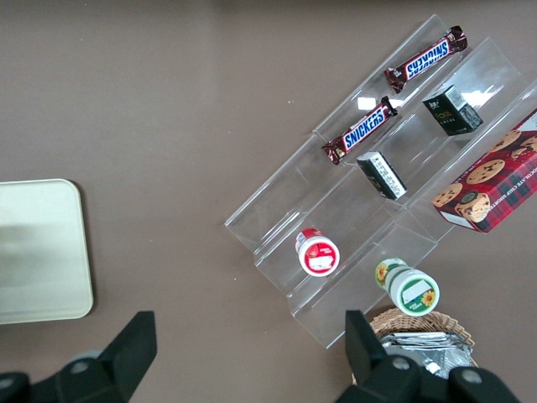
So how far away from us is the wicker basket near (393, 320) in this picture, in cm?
60.8 centimetres.
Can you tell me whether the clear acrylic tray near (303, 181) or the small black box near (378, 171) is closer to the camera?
The small black box.
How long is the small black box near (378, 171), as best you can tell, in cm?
7.6 centimetres.
